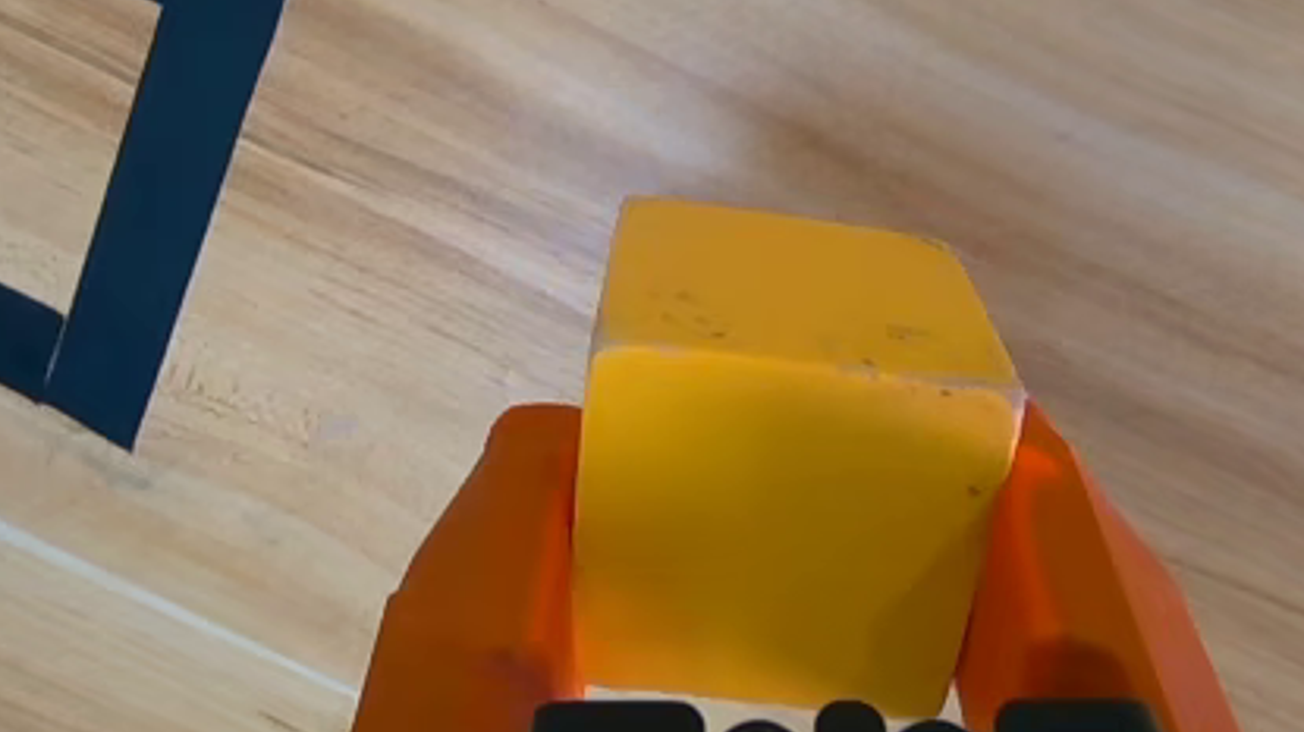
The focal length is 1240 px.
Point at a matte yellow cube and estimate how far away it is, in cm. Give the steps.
Location: (805, 400)
Endpoints: (581, 435), (996, 487)
Apparent size = √((996 − 581)² + (487 − 435)²) = 418 px
Real size ≈ 4.2 cm
Distance from the camera = focal length × real size / apparent size = 1240 × 4.2 / 418 = 12.5 cm
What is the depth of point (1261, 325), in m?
0.205
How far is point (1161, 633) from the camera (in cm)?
10.5
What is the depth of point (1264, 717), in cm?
22.6
